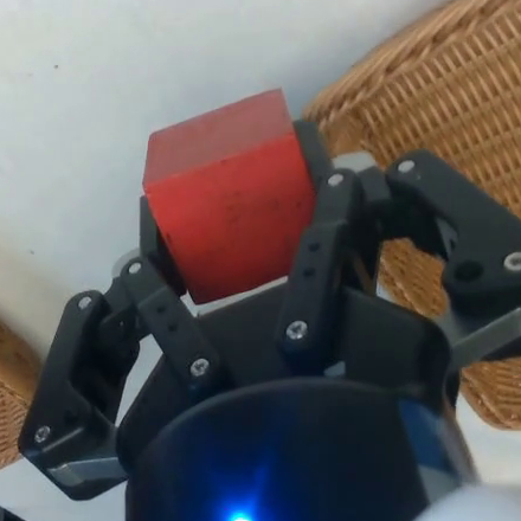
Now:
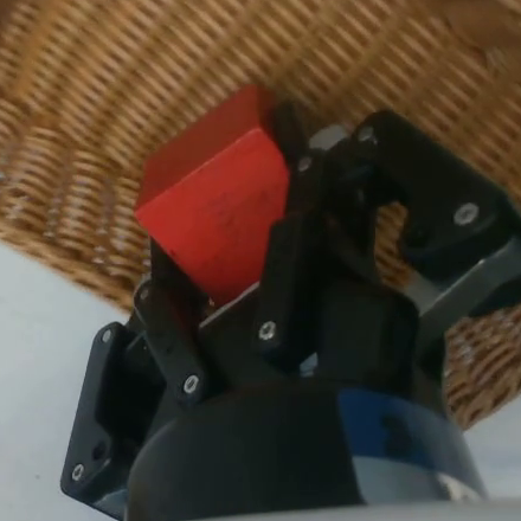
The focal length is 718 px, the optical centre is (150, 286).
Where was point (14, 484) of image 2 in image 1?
[136, 389]
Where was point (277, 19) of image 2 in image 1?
out of view
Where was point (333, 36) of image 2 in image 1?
out of view
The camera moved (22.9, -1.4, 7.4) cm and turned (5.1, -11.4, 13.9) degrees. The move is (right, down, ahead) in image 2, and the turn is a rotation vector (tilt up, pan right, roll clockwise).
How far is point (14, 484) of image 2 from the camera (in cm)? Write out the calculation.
Match in image 1: (136, 389)
Lens distortion: small
Without the rotation = (136, 389) rotated by (-5.1, 11.4, -13.9) degrees = (314, 440)
Disparity in x = 314 − 14 = 300 px
Pixels from centre = 314 − 150 = 164 px
Depth = (focal length × move right − pixels from centre × move ahead) ÷ disparity = (718 × 22.9 − 164 × 7.4) ÷ 300 = (16442.2 − 1213.6) ÷ 300 = 15228.6 ÷ 300 = 50.8 cm
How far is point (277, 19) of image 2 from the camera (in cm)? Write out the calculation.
Match in image 1: out of view, so can't triangulate
Depth ≈ 27.6 cm
